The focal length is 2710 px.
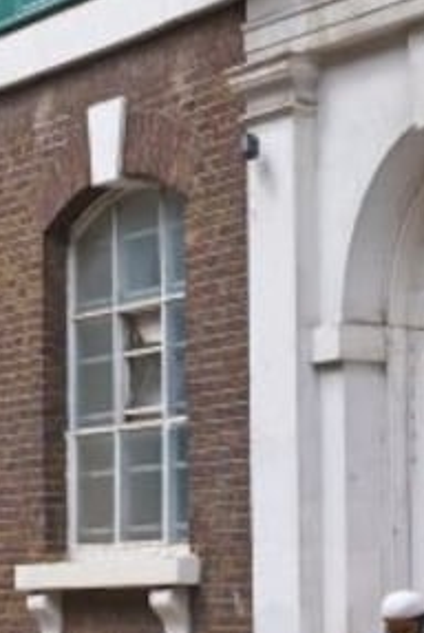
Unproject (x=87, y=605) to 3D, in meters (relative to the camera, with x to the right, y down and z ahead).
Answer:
(-0.65, 1.50, 14.03)

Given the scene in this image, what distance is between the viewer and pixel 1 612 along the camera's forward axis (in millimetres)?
14887

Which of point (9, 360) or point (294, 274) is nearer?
point (294, 274)

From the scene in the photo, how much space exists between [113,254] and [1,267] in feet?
3.23

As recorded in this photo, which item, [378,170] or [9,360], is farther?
[9,360]

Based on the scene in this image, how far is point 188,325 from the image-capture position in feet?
43.6

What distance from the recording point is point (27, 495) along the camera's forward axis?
14.6 m

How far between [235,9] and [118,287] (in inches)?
75.5

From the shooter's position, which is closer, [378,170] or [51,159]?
[378,170]

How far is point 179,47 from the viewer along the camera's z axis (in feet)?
44.2

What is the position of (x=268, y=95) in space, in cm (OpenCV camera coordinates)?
(26, -102, 1255)

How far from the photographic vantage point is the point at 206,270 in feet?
43.2

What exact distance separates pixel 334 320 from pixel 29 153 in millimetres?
3176

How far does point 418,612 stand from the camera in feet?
36.7

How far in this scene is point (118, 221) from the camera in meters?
14.3

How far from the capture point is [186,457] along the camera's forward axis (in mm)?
13414

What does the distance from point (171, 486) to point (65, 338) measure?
1.36 meters

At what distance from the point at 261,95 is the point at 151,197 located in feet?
5.12

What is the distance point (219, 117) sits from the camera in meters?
13.1

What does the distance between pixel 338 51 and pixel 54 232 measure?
287cm

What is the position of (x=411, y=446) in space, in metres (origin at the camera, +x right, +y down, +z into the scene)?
(0.90, 0.58, 12.15)
